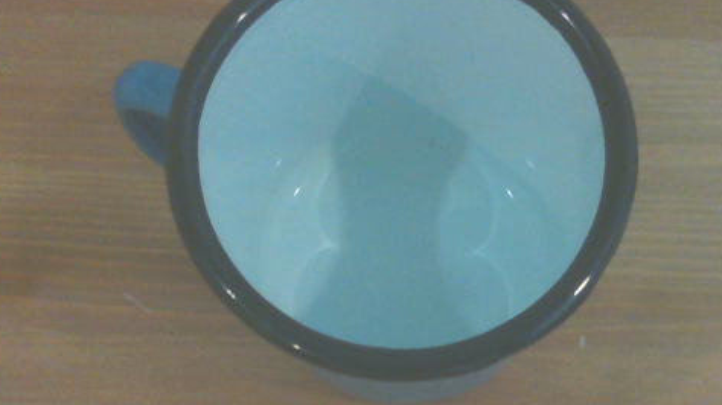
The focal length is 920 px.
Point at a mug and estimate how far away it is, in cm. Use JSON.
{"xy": [393, 148], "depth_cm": 24.6}
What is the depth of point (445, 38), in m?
0.207
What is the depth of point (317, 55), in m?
0.206
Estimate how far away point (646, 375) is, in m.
0.246
